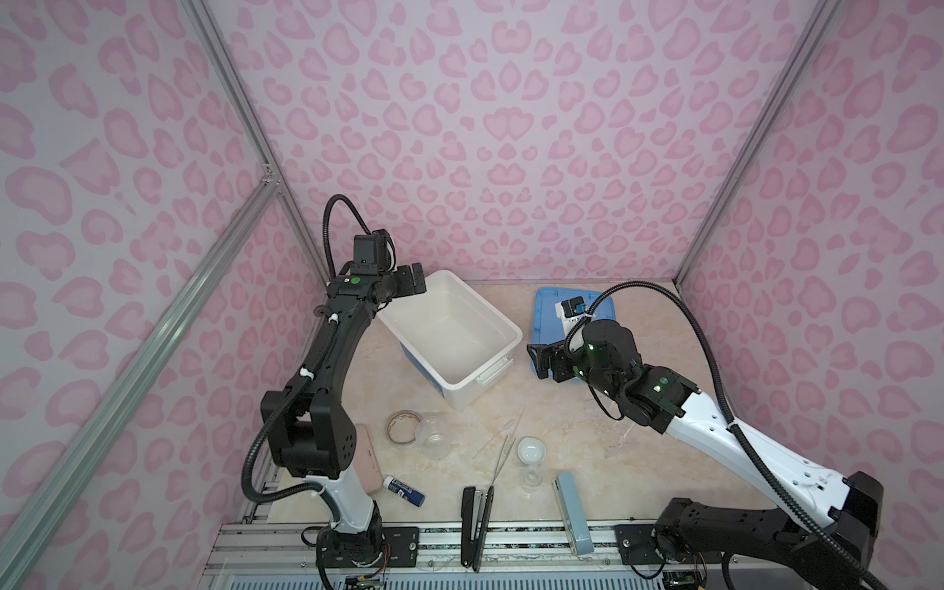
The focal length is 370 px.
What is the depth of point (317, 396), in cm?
46.8
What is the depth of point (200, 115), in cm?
72.5
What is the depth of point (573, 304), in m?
0.622
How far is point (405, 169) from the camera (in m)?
0.966
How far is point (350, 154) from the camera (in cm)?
93.4
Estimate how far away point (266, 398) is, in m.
0.467
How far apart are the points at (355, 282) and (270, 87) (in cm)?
55.9
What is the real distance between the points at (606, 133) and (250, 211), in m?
0.860
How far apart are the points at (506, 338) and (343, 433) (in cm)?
52.2
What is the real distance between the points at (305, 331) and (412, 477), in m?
0.586
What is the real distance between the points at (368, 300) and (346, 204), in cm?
21.8
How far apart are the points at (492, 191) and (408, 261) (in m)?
0.366
